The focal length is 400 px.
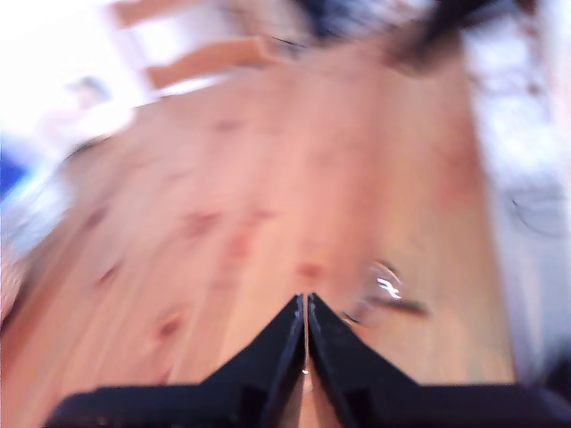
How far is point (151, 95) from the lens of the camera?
0.908 meters

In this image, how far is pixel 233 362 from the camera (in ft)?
0.293

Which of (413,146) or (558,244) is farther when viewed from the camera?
(413,146)

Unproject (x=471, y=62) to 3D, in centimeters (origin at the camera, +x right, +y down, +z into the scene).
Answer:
(20.2, -17.6, 45.7)

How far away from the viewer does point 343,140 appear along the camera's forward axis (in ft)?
1.514

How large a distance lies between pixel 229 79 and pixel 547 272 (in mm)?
582

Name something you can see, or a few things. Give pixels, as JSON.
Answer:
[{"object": "glasses", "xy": [384, 295]}]

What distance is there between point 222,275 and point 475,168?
0.257 m

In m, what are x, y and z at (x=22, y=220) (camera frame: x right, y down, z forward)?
(-0.398, 0.003, 0.600)

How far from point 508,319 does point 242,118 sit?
448mm

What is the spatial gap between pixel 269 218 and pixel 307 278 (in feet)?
0.317

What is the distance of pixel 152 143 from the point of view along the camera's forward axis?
0.671 meters

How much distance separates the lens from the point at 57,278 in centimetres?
52.9

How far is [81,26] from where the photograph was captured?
0.796m

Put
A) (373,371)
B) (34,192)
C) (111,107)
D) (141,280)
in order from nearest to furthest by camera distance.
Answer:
(373,371), (141,280), (34,192), (111,107)

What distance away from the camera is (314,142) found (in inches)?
19.00

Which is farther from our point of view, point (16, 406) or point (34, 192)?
point (34, 192)

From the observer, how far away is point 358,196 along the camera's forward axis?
395 mm
